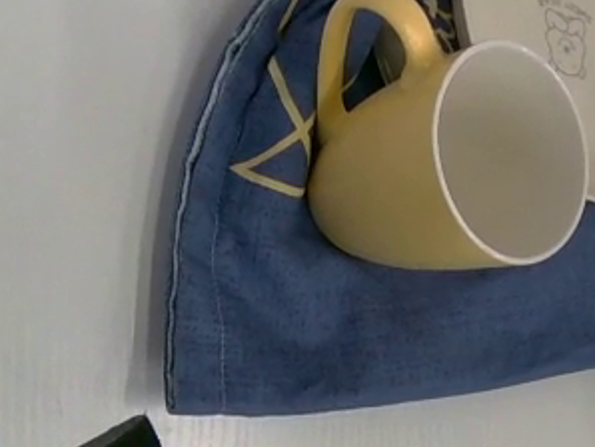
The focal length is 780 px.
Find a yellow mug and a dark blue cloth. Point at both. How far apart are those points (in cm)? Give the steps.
Yellow mug: pixel (424, 192), depth: about 26.7 cm
Dark blue cloth: pixel (288, 326), depth: about 32.8 cm
Gap across the image: about 7.1 cm
Depth gap = 32.8 - 26.7 = 6.1 cm
Straight-line distance = sqrt(gap across the image^2 + depth gap^2) = sqrt(7.1^2 + 6.1^2) = 9.4 cm
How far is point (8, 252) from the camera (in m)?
0.273
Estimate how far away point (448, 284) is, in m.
0.377
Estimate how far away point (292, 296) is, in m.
0.328
